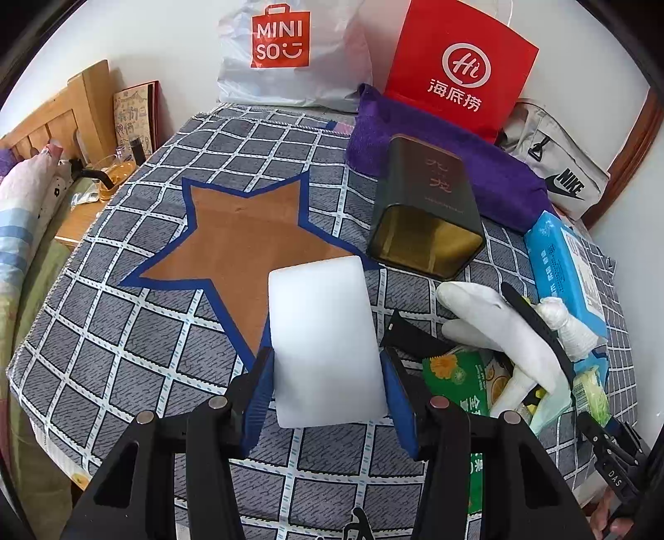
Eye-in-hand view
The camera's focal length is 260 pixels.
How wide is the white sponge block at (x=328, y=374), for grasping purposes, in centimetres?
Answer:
4.6 cm.
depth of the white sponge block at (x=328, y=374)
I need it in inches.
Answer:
4.2 in.
